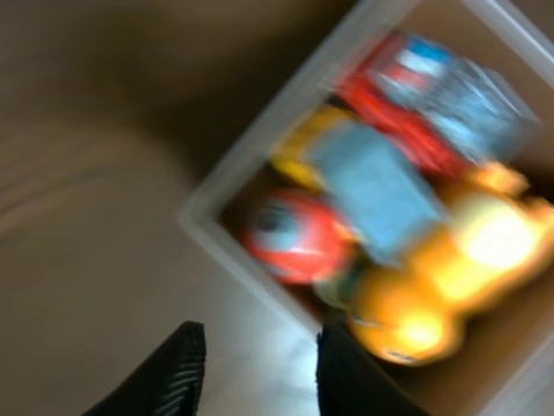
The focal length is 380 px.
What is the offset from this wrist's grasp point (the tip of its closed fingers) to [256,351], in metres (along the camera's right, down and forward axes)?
(-0.009, 0.077, 0.194)

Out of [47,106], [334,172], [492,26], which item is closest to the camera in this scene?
[334,172]

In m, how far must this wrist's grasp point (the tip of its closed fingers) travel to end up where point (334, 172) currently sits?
0.136

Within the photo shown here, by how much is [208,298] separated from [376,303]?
0.126 meters

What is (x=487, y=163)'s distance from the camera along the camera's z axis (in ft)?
0.772

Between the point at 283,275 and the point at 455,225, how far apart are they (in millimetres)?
106

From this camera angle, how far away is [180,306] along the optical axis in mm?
283

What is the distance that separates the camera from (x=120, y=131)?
276 mm

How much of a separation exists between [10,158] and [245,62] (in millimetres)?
191

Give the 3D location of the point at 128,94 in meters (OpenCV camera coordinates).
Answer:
(-0.112, -0.086, 0.276)

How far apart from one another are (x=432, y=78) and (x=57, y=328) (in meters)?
0.311

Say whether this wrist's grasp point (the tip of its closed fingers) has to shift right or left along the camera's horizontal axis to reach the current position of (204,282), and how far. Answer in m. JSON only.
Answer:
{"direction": "left", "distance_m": 0.049}

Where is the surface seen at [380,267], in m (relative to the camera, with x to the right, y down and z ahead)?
(0.062, 0.036, 0.233)

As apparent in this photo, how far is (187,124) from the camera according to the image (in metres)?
0.280

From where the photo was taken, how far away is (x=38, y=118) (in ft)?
0.887

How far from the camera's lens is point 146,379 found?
2.51 inches

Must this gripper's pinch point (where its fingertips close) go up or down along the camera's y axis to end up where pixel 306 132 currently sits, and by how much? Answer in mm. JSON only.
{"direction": "up", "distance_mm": 80}

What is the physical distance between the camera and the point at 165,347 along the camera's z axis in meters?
0.077

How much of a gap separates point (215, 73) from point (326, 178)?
0.429ft

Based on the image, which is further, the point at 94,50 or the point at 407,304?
the point at 94,50

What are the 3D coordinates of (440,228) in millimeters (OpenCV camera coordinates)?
(96, 12, 228)

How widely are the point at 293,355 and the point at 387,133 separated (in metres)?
0.179

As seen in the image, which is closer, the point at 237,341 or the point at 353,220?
the point at 353,220

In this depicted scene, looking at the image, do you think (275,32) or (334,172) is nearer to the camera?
(334,172)

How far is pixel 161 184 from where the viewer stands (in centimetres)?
28.0

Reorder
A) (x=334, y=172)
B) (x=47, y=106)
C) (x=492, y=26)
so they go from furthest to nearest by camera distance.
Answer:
(x=492, y=26)
(x=47, y=106)
(x=334, y=172)

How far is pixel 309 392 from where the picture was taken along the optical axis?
0.963 ft
